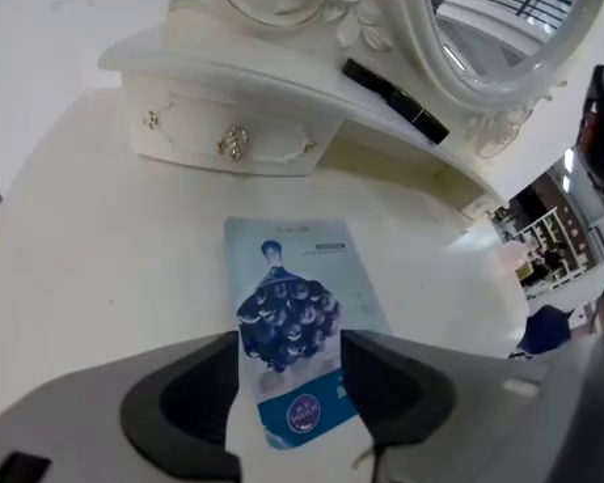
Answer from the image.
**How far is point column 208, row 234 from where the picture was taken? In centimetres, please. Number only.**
13.8

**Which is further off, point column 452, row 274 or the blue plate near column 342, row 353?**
not in the image

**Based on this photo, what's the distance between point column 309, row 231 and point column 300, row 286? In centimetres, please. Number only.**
5.6

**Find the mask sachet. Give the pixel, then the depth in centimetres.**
column 299, row 295, 14.4 cm

